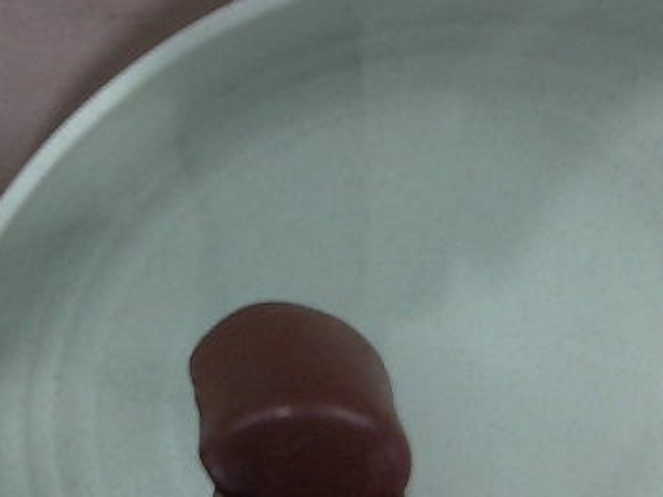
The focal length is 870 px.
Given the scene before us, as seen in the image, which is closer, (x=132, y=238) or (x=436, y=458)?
(x=132, y=238)

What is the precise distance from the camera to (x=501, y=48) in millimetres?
157

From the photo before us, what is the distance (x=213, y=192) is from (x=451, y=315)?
0.056 m

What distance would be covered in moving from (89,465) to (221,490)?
0.169 ft

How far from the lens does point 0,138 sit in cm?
15.1

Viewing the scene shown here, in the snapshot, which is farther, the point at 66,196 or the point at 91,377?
the point at 91,377

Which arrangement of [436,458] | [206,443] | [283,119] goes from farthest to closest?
1. [436,458]
2. [283,119]
3. [206,443]

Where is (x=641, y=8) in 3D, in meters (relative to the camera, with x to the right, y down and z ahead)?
(0.051, -0.040, 0.148)

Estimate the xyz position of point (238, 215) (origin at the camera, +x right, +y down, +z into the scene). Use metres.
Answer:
(-0.017, -0.006, 0.162)

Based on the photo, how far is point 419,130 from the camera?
164 millimetres

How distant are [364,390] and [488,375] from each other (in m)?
0.052

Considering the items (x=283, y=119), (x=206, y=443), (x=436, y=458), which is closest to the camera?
(x=206, y=443)

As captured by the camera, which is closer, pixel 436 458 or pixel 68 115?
pixel 68 115

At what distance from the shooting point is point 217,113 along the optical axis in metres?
0.150

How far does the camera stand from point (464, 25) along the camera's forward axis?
5.95 inches

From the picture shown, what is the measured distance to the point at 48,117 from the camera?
15.1 centimetres

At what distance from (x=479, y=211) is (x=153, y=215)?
63 mm

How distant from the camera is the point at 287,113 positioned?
0.156m

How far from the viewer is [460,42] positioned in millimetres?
155

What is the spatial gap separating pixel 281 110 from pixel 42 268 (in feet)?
0.166

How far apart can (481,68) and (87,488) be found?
113 mm

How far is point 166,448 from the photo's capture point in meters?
0.179

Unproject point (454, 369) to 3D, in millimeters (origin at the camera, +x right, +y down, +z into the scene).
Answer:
(25, 25, 186)
